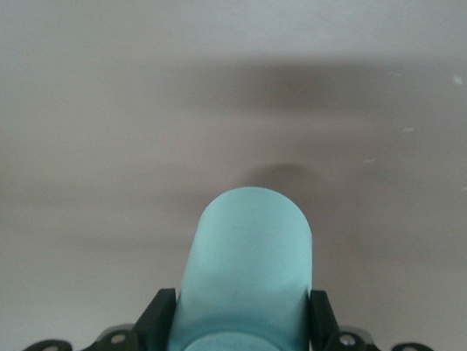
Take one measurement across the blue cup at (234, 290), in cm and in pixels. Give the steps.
Real span ≈ 5.5 cm
Opposite edges: (181, 288), (308, 293)
Apparent span = sqrt((308 - 181)^2 + (293 - 288)^2) = 127 px
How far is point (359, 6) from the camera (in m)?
0.207
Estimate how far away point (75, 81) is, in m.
0.245
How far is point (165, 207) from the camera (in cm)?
28.1
